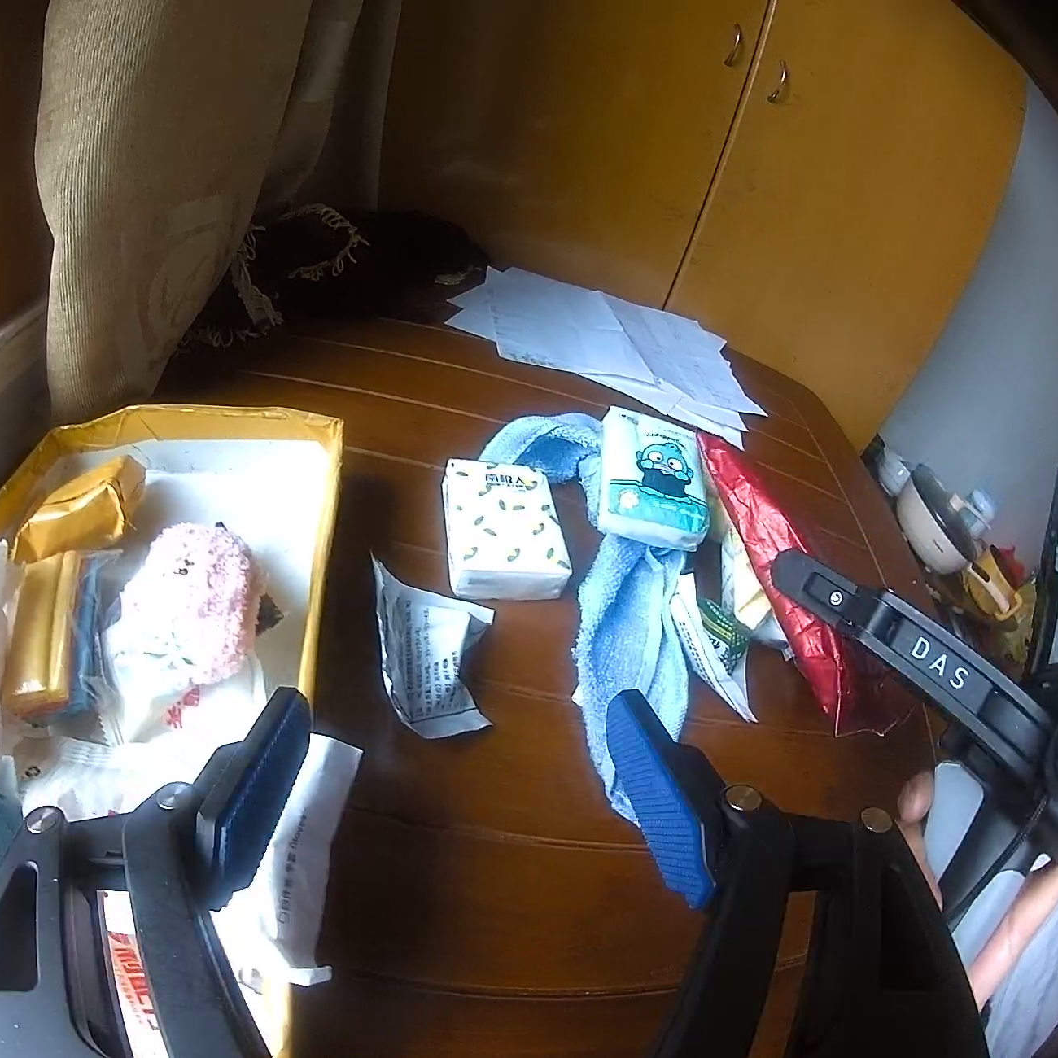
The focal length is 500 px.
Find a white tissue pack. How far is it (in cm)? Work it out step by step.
Location: (500, 516)
Endpoints: (447, 533), (559, 524)
Apparent size = √((559 − 447)² + (533 − 524)²) = 112 px
True size ≈ 5.7 cm
Distance = focal length × true size / apparent size = 500 × 5.7 / 112 = 25.4 cm
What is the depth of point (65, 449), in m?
0.222
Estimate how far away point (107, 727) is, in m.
0.148
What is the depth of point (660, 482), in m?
0.231
